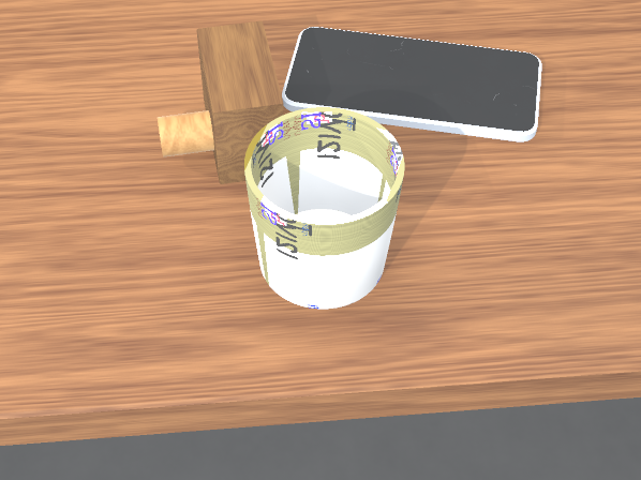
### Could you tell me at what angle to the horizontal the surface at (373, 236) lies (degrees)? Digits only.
86

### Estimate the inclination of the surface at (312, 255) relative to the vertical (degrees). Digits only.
4

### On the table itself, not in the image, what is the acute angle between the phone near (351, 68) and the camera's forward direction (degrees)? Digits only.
81

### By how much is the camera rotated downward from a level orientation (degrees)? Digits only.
51

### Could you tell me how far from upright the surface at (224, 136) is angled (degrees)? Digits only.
0

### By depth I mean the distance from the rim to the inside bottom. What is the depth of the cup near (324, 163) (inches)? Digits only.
2.7

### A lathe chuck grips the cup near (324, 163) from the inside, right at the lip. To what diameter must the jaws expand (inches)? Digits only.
2.8

